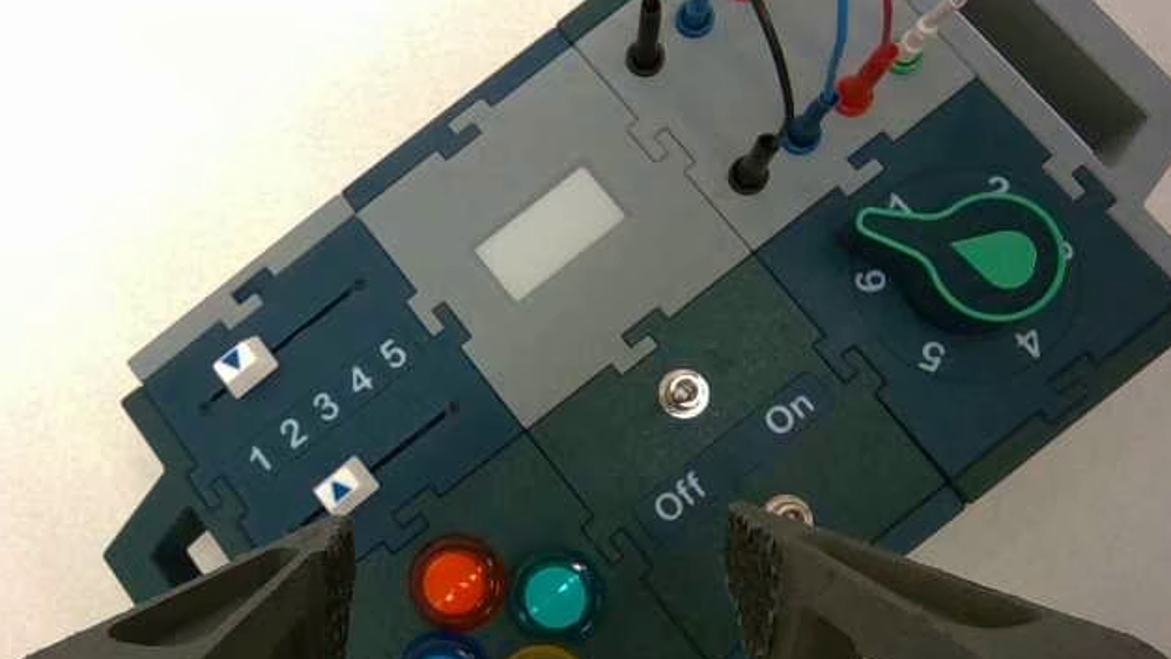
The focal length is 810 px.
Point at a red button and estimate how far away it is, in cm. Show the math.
Location: (458, 577)
Edge pixels: (458, 536), (458, 630)
Size in pixels = 630 − 536 = 94 px
Physical size ≈ 3.1 cm
Depth = focal length × physical size / size in pixels = 810 × 3.1 / 94 = 26.7 cm
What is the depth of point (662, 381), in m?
0.275
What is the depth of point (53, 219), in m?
0.400
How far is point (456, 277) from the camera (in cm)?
28.5
